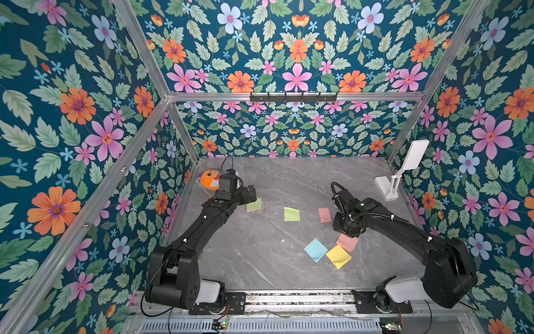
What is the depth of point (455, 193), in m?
0.818
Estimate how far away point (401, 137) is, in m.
1.118
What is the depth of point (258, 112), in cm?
103.2
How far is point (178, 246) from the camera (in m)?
0.458
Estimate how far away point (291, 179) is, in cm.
112.8
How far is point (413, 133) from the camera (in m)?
1.062
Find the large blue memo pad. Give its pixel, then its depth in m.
(316, 249), 0.882 m
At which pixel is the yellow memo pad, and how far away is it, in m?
(338, 256), 0.858 m
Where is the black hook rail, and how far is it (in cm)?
(255, 97), 93.6 cm
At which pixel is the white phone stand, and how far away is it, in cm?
(388, 191), 101.3 cm
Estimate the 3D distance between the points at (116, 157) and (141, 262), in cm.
42.7
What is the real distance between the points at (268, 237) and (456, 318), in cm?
75.1
